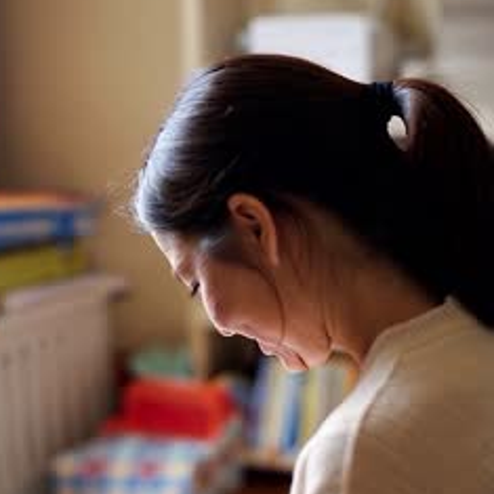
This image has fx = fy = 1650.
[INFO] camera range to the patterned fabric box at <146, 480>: 2.6 m
